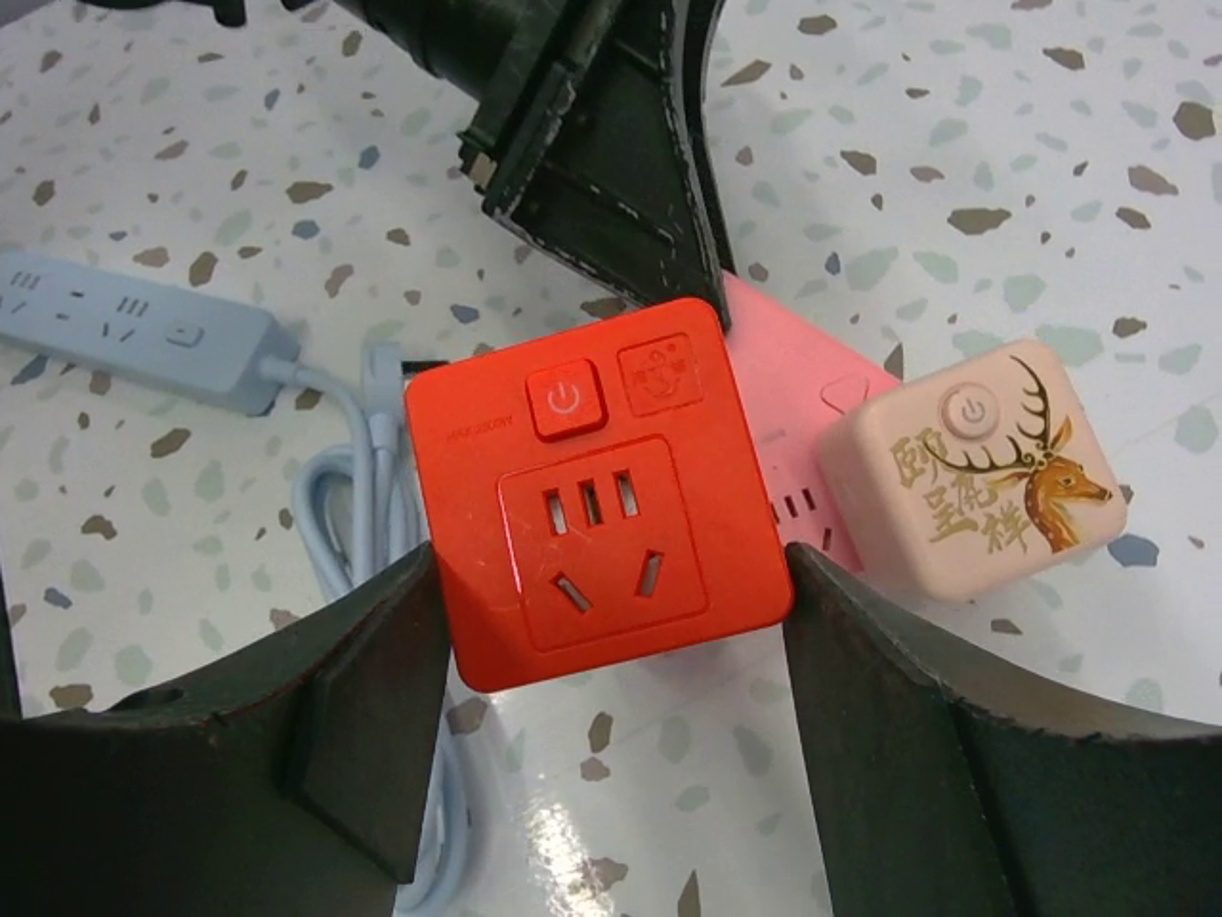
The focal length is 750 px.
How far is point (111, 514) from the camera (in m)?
0.335
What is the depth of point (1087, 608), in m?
0.254
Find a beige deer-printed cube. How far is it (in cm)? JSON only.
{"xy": [969, 478], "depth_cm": 18.6}
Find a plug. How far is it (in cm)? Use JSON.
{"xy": [592, 486], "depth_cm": 13.0}
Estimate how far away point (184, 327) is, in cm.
33.1
